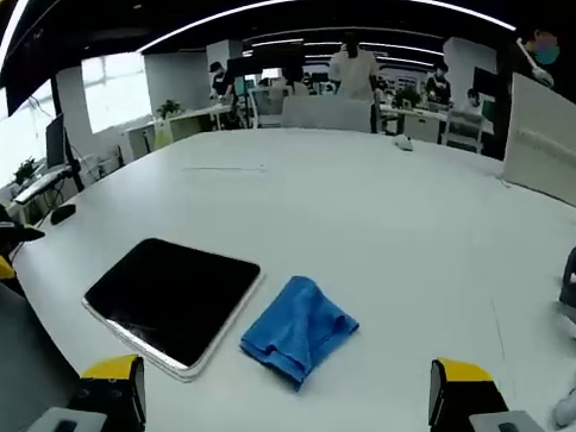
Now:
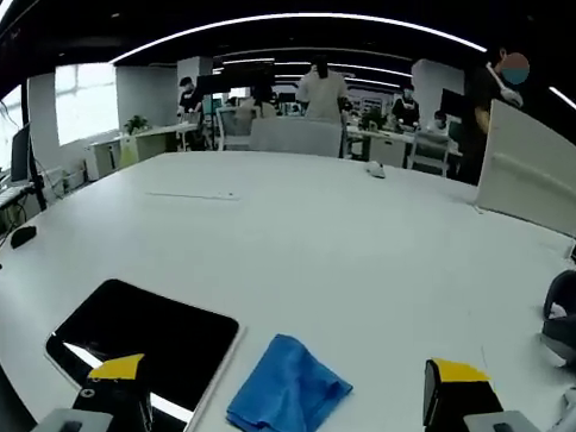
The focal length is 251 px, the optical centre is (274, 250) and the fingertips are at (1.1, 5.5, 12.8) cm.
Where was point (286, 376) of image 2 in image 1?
[297, 311]
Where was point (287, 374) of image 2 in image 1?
[298, 309]
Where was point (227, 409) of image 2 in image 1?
[242, 338]
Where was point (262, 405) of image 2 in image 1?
[272, 332]
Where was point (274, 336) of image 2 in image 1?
[290, 278]
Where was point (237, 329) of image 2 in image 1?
[258, 273]
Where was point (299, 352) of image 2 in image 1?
[311, 291]
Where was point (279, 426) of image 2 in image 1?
[284, 349]
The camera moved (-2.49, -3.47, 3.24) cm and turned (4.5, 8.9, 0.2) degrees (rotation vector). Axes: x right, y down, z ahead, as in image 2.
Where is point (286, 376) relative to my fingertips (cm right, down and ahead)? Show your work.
Match in image 1: (297, 311)
Lens distortion: too large to triangulate
Estimated depth ≈ 19.6 cm
Right of the camera ≈ 1.1 cm
Down from the camera ≈ 10.9 cm
Offset = (right, down, depth) − fingertips = (1.1, 10.9, 19.6) − (1.1, 5.5, 12.8) = (0.0, 5.4, 6.8) cm
Between the fingers? no
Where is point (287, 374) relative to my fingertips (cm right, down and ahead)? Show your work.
Match in image 1: (298, 309)
Lens distortion: too large to triangulate
Estimated depth ≈ 19.8 cm
Right of the camera ≈ 1.1 cm
Down from the camera ≈ 10.8 cm
Offset = (right, down, depth) − fingertips = (1.1, 10.8, 19.8) − (1.1, 5.5, 12.8) = (0.0, 5.3, 7.0) cm
Between the fingers? no
